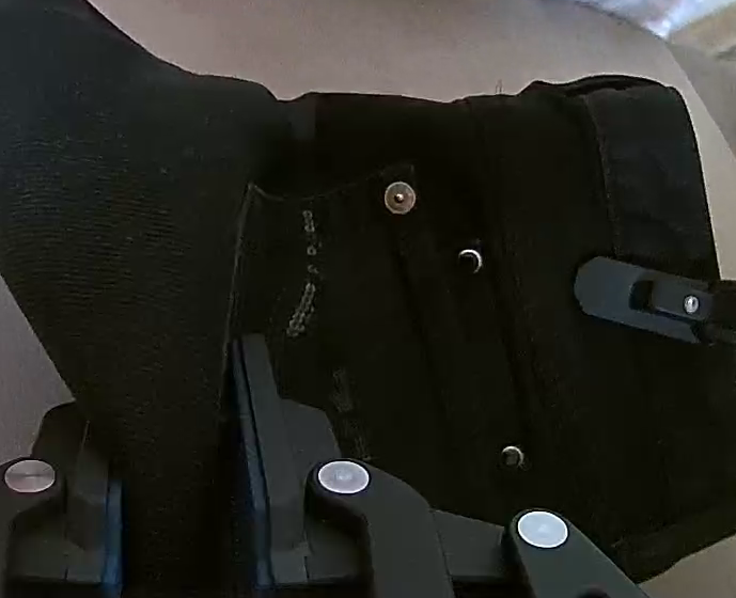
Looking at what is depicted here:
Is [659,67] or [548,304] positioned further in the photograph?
[659,67]

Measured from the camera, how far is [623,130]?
7.65 inches

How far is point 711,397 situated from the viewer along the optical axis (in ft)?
0.68

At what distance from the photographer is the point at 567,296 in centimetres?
19.5

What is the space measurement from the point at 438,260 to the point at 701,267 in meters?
0.10

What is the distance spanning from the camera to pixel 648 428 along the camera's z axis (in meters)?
0.20

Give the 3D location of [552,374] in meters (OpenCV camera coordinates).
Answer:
(0.054, 0.023, 0.188)

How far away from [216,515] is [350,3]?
1.173ft

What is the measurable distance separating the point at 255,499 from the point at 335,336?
85 mm

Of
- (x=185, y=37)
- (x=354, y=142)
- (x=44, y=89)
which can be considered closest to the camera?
(x=44, y=89)

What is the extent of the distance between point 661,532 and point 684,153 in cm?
11.8

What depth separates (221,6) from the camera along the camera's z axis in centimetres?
32.1

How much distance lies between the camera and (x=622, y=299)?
196 millimetres

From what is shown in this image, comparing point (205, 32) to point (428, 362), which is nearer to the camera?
point (428, 362)

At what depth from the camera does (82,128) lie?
4.28 inches

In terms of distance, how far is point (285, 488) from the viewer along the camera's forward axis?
84 millimetres

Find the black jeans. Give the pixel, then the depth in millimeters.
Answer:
(448, 310), 181 millimeters

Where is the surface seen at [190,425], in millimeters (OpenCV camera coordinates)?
(-26, 20, 97)
